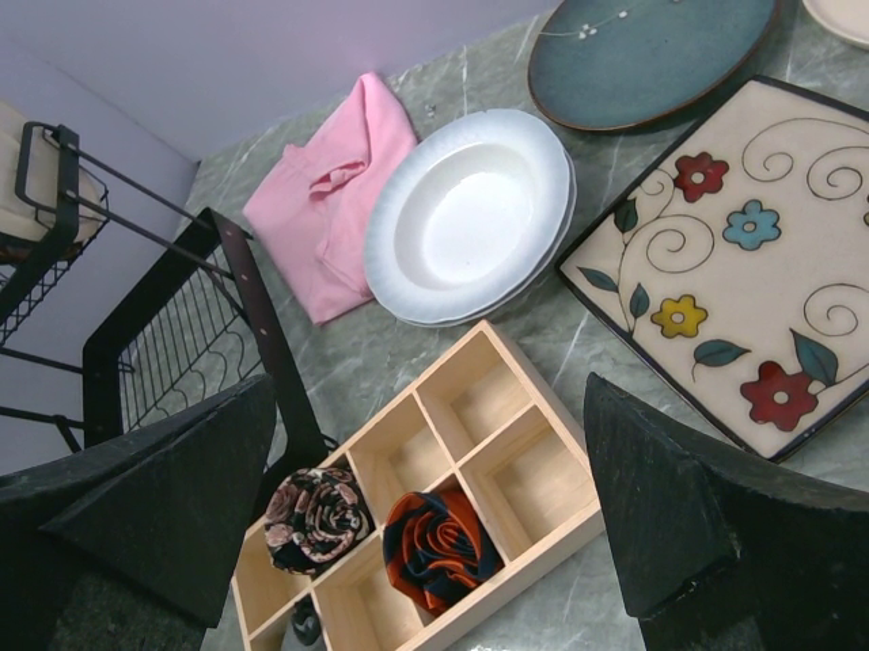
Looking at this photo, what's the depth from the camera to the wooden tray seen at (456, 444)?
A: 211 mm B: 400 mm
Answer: B
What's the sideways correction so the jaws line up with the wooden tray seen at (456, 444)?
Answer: 14 mm right
